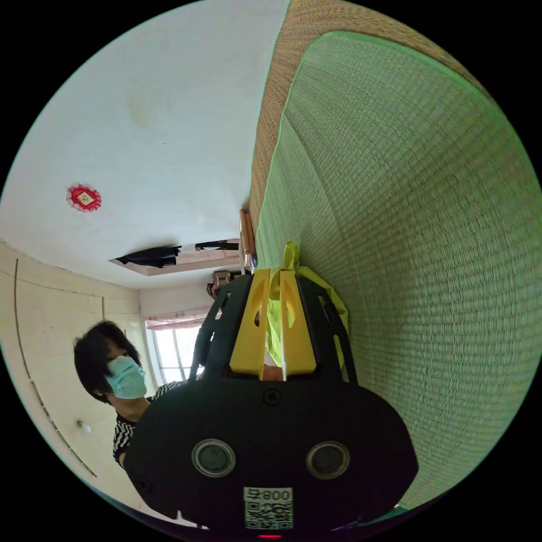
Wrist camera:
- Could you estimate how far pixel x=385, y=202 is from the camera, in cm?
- 9.8 cm
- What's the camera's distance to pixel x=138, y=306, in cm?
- 245.1 cm
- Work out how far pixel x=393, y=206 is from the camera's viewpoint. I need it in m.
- 0.092 m
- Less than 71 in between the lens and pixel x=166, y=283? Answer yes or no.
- no
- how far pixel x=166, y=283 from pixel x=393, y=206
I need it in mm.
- 3111 mm
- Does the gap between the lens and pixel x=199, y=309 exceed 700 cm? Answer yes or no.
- no
